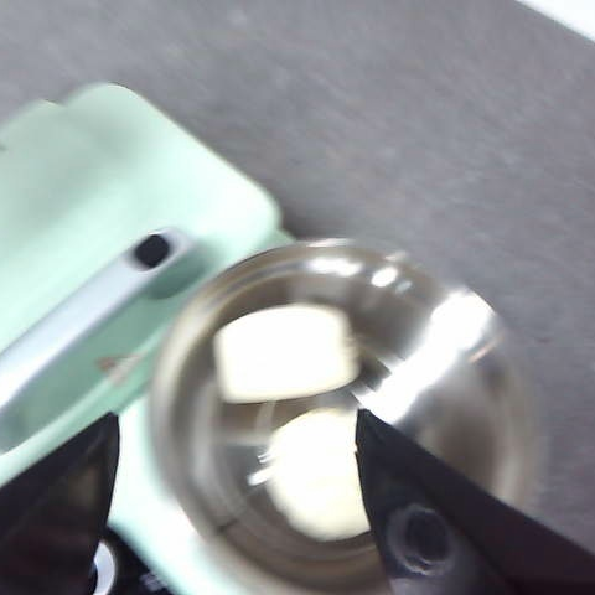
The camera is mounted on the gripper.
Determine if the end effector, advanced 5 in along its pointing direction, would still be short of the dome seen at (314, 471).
No

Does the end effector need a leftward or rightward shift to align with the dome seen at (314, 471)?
Right, that's it.

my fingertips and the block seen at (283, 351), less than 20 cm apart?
Yes

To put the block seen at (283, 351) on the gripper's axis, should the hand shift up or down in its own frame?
It's down in the gripper's frame.

